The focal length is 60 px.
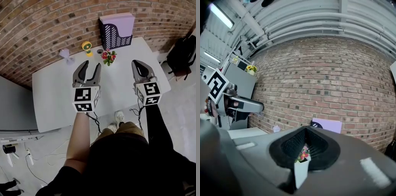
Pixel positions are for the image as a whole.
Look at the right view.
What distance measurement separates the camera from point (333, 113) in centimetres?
46.8

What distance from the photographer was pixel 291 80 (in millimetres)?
696

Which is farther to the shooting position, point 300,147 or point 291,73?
point 291,73

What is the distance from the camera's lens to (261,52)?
1334 millimetres

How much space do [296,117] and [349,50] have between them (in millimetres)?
1185

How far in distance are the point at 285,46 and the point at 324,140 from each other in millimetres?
1469

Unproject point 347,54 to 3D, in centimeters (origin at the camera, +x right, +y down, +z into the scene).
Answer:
(66.9, -61.8, 51.0)

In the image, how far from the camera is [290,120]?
597 millimetres

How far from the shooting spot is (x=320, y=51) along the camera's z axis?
0.66 metres

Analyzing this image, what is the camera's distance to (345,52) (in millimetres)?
528

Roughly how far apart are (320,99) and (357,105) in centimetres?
39.4

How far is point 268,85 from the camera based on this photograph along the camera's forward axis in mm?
823

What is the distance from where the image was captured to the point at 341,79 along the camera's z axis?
19.50 inches

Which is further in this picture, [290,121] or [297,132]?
[290,121]

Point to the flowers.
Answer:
(303, 154)

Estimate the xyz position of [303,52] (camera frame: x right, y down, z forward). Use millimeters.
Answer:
(67, -688, 747)

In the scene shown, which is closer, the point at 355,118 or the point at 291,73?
the point at 355,118

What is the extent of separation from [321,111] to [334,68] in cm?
50.5
